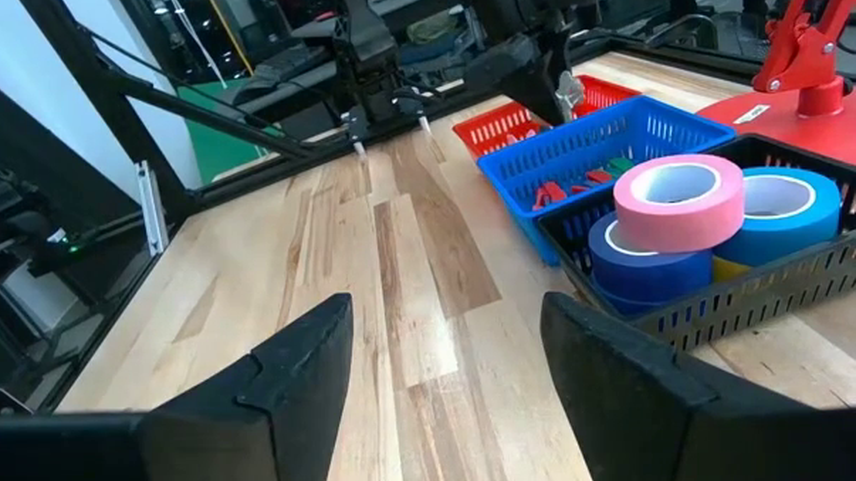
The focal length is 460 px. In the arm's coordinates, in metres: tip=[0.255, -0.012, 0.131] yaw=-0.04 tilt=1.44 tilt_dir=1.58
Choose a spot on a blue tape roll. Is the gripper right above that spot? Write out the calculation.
Blue tape roll: at (791, 222)
Where the gripper would land: below the picture
Gap right in the picture ≈ 0.155 m
Gap up in the picture ≈ 0.116 m
Picture right, in the arm's axes = (cos(yaw), sin(yaw)) = (cos(-0.04), sin(-0.04)) = (0.999, -0.040)
Picture up, in the arm's axes = (-sin(yaw), cos(yaw)) = (0.040, 0.999)
Move = gap right · picture right + gap up · picture up = 0.155 · (0.999, -0.040) + 0.116 · (0.040, 0.999) = (0.159, 0.110) m
Target = tip + move = (0.255, -0.012) + (0.159, 0.110) = (0.414, 0.098) m
Distance to move = √(0.159² + 0.110²) = 0.193 m
Lined up (within 0.02 m)? 0.193 ≥ 0.02, so no
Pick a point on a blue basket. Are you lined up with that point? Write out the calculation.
Blue basket: at (639, 131)
Where the gripper would land: below the picture
Gap right in the picture ≈ 0.158 m
Gap up in the picture ≈ 0.303 m
Picture right, in the arm's axes = (cos(yaw), sin(yaw)) = (cos(-0.04), sin(-0.04)) = (0.999, -0.040)
Picture up, in the arm's axes = (-sin(yaw), cos(yaw)) = (0.040, 0.999)
Move = gap right · picture right + gap up · picture up = 0.158 · (0.999, -0.040) + 0.303 · (0.040, 0.999) = (0.170, 0.296) m
Target = tip + move = (0.255, -0.012) + (0.170, 0.296) = (0.425, 0.284) m
Distance to move = √(0.170² + 0.296²) = 0.341 m
Lined up (within 0.02 m)? 0.341 ≥ 0.02, so no
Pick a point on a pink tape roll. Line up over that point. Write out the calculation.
Pink tape roll: at (680, 190)
Where the gripper would land: below the picture
Gap right in the picture ≈ 0.117 m
Gap up in the picture ≈ 0.145 m
Picture right, in the arm's axes = (cos(yaw), sin(yaw)) = (cos(-0.04), sin(-0.04)) = (0.999, -0.040)
Picture up, in the arm's axes = (-sin(yaw), cos(yaw)) = (0.040, 0.999)
Move = gap right · picture right + gap up · picture up = 0.117 · (0.999, -0.040) + 0.145 · (0.040, 0.999) = (0.123, 0.140) m
Target = tip + move = (0.255, -0.012) + (0.123, 0.140) = (0.378, 0.128) m
Distance to move = √(0.123² + 0.140²) = 0.186 m
Lined up already (within 0.02 m)? 0.186 ≥ 0.02, so no
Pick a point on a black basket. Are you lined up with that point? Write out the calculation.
Black basket: at (809, 275)
Where the gripper would land: below the picture
Gap right in the picture ≈ 0.149 m
Gap up in the picture ≈ 0.094 m
Picture right, in the arm's axes = (cos(yaw), sin(yaw)) = (cos(-0.04), sin(-0.04)) = (0.999, -0.040)
Picture up, in the arm's axes = (-sin(yaw), cos(yaw)) = (0.040, 0.999)
Move = gap right · picture right + gap up · picture up = 0.149 · (0.999, -0.040) + 0.094 · (0.040, 0.999) = (0.153, 0.088) m
Target = tip + move = (0.255, -0.012) + (0.153, 0.088) = (0.408, 0.076) m
Distance to move = √(0.153² + 0.088²) = 0.177 m
Lined up (within 0.02 m)? 0.177 ≥ 0.02, so no
